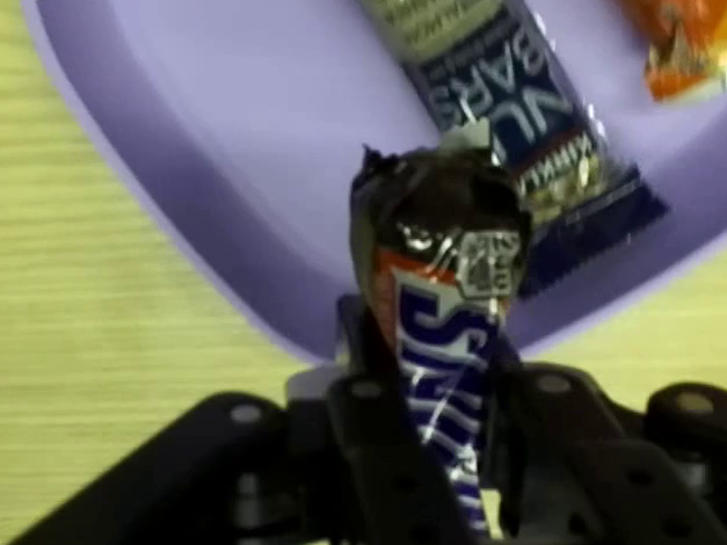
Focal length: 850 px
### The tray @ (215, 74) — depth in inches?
8.7

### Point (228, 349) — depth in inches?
10.2

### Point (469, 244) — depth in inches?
5.4

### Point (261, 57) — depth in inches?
8.7

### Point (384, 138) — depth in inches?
9.3

